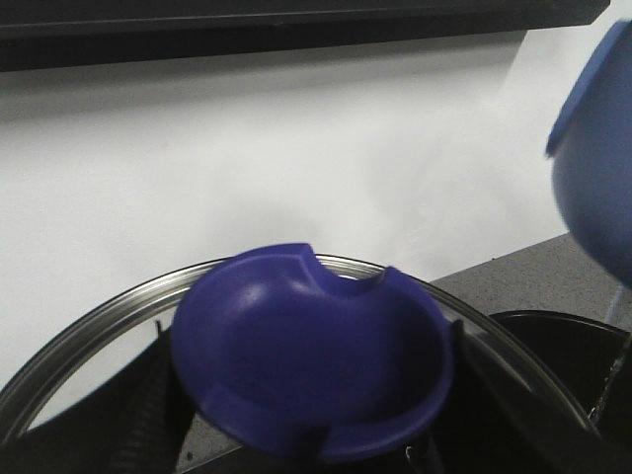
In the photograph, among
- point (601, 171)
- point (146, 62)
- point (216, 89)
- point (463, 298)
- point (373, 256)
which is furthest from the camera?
point (463, 298)

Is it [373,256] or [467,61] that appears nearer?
[467,61]

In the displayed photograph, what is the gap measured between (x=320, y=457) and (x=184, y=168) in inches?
12.78

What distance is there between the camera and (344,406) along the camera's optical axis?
0.092 meters

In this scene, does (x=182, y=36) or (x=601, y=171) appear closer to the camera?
(x=601, y=171)

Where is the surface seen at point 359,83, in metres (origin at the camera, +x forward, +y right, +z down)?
(0.417, 0.037, -0.115)

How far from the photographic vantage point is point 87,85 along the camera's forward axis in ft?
1.028

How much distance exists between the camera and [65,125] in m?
0.318

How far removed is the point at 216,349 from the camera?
0.098 meters

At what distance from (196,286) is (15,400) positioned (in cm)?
7.9

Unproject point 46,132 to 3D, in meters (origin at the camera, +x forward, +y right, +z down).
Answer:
(0.315, -0.173, -0.054)

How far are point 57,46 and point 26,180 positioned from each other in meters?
0.115

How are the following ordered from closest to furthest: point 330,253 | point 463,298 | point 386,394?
point 386,394, point 330,253, point 463,298

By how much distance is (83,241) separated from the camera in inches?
14.20

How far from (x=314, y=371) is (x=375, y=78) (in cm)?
36.2

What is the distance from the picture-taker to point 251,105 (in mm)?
376

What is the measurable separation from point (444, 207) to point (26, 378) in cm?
46.7

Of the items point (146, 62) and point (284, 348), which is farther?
point (146, 62)

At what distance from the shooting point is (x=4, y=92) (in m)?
0.294

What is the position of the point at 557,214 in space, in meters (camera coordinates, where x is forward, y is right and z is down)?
(0.665, 0.326, -0.004)

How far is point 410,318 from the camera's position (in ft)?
0.339

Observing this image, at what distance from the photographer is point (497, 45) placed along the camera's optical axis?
475mm

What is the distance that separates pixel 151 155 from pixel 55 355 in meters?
0.228
